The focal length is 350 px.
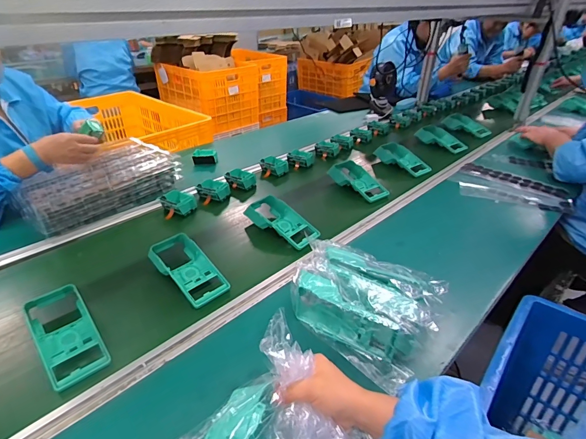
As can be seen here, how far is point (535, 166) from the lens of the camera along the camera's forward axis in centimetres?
128.7

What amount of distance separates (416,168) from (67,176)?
105.4 cm

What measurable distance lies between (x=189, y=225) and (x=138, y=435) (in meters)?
0.568

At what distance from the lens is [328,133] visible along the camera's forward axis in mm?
1835

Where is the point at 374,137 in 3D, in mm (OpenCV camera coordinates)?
(346, -350, 1513)

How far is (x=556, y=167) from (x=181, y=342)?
1.261 metres

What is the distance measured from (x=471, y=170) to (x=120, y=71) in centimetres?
225.7

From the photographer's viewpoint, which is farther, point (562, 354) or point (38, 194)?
point (38, 194)

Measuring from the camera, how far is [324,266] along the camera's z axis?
0.598 meters

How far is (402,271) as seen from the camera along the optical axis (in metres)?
0.609

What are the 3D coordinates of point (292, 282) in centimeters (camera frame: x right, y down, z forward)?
(-0.2, 10.8, 60.6)

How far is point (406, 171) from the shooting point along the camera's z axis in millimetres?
1178

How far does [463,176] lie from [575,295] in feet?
2.521

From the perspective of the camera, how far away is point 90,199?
0.839m

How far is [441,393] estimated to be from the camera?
39.6 centimetres

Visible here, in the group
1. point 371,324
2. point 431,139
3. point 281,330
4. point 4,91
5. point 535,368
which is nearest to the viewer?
point 281,330

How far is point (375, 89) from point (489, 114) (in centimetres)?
81.4

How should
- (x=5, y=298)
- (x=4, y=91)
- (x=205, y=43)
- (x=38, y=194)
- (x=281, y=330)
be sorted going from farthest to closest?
(x=205, y=43) → (x=4, y=91) → (x=38, y=194) → (x=5, y=298) → (x=281, y=330)

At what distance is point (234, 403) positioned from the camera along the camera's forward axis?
39.5 cm

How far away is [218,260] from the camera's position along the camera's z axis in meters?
0.972

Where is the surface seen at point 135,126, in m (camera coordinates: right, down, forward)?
(-0.822, -0.481, 1.809)

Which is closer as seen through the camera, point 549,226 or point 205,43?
point 549,226

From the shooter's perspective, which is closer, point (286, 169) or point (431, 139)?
point (286, 169)
